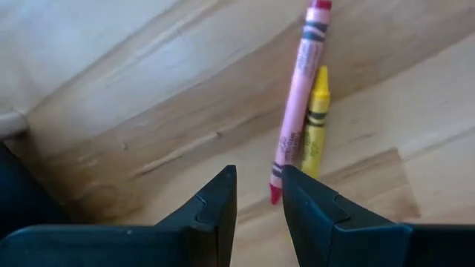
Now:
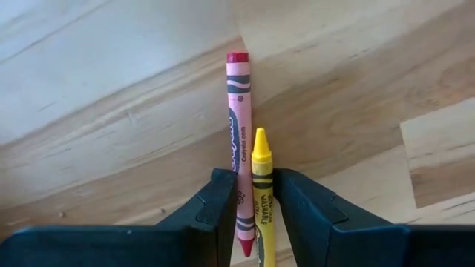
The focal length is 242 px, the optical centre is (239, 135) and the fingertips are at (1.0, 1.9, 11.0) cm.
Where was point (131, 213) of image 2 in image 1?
[187, 139]
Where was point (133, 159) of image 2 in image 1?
[187, 81]
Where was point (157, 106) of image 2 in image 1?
[207, 19]
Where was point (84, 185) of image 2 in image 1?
[143, 113]
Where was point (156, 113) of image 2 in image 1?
[208, 26]
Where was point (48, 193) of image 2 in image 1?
[110, 125]
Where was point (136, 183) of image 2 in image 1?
[191, 106]
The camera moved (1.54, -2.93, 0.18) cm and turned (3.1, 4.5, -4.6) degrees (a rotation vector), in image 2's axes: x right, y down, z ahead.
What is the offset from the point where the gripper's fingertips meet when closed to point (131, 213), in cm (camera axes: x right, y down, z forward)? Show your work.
Match in image 1: (187, 139)
Lens distortion: small
Without the rotation = (187, 139) rotated by (-3.1, -4.5, 4.6) degrees = (166, 147)
Disparity in y = 147 - 213 = -66 px
Pixels from centre = 147 - 135 = 12 px
Depth = (focal length * move down - pixels from centre * move ahead) / disparity = (242 * (-2.93) - 12 * 0.18) / (-66) = (-709.06 - 2.16) / (-66) = -711.22 / (-66) = 10.8 cm
Right of the camera = (x - centre x) * depth / focal length = (131 - 239) * 10.8 / 242 = -4.8 cm
Down from the camera = (y - centre y) * depth / focal length = (213 - 135) * 10.8 / 242 = 3.5 cm
Offset = (right, down, depth) - fingertips = (-4.8, 3.5, 10.8) - (1.0, 1.9, 11.0) = (-5.8, 1.6, -0.2) cm
Between the fingers? no
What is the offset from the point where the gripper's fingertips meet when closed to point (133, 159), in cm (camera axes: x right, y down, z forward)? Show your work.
Match in image 1: (187, 81)
Lens distortion: small
Without the rotation = (187, 81) rotated by (-3.1, -4.5, 4.6) degrees = (172, 89)
Disparity in y = 89 - 159 = -70 px
Pixels from centre = 89 - 135 = -46 px
Depth = (focal length * move down - pixels from centre * move ahead) / disparity = (242 * (-2.93) - (-46) * 0.18) / (-70) = (-709.06 - (-8.28)) / (-70) = -700.78 / (-70) = 10.0 cm
Right of the camera = (x - centre x) * depth / focal length = (133 - 239) * 10.0 / 242 = -4.4 cm
Down from the camera = (y - centre y) * depth / focal length = (159 - 135) * 10.0 / 242 = 1.0 cm
Offset = (right, down, depth) - fingertips = (-4.4, 1.0, 10.0) - (1.0, 1.9, 11.0) = (-5.4, -0.9, -1.0) cm
Between the fingers? no
